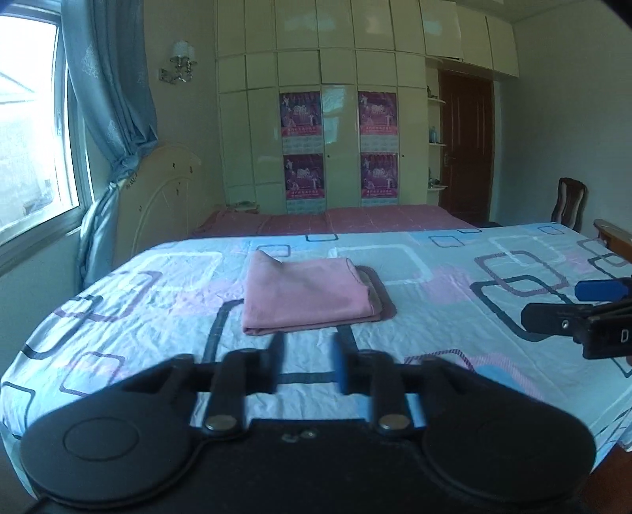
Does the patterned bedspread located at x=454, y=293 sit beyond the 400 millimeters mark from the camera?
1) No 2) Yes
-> 2
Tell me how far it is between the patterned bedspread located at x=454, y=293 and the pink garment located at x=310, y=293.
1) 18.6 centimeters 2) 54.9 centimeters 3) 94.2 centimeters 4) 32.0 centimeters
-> 4
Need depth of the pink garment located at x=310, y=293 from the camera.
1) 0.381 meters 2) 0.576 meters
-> 2
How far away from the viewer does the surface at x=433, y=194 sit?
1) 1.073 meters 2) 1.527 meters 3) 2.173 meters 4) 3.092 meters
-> 4
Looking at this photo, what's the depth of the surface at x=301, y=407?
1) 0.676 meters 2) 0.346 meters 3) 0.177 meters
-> 2
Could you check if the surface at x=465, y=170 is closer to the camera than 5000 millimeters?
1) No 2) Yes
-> 2
